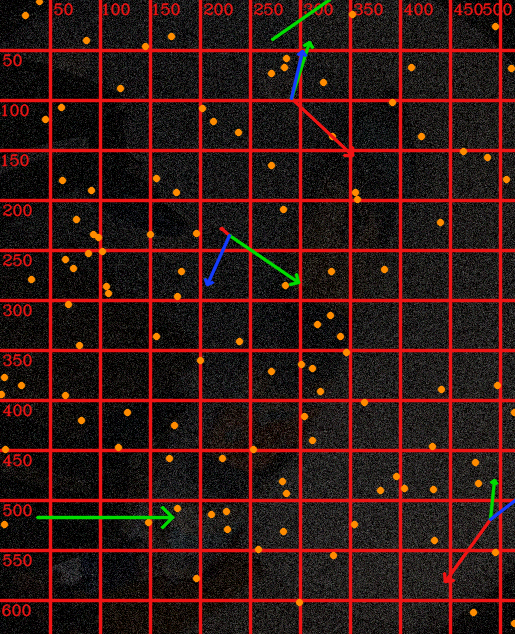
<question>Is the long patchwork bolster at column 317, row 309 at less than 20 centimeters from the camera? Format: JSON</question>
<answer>{"estimate": false}</answer>
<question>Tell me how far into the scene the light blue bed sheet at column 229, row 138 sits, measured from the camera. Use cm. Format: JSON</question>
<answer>{"estimate_cm": 31.6}</answer>
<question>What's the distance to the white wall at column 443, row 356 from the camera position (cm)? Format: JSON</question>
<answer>{"estimate_cm": 66.3}</answer>
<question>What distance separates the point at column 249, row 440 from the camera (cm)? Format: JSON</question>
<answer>{"estimate_cm": 54.5}</answer>
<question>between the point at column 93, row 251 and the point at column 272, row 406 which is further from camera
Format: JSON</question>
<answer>{"estimate": "point at column 272, row 406"}</answer>
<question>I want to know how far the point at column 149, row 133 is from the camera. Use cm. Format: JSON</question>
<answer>{"estimate_cm": 22.9}</answer>
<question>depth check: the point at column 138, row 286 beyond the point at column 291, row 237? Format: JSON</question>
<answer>{"estimate": false}</answer>
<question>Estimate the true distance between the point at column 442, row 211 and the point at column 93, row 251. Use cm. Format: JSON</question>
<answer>{"estimate_cm": 115.6}</answer>
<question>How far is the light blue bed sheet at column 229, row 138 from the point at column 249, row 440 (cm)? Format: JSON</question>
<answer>{"estimate_cm": 63.4}</answer>
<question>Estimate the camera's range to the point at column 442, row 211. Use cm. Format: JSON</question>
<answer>{"estimate_cm": 71.5}</answer>
